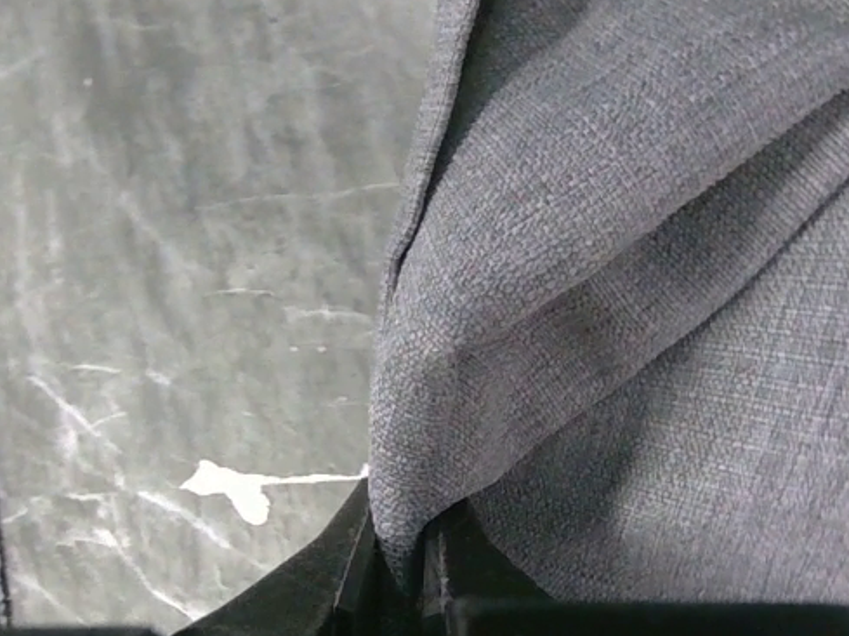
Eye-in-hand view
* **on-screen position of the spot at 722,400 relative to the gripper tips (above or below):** above
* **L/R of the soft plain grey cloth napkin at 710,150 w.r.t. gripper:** right
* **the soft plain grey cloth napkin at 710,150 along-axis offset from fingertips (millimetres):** 17
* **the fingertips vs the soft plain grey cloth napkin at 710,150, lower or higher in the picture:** lower
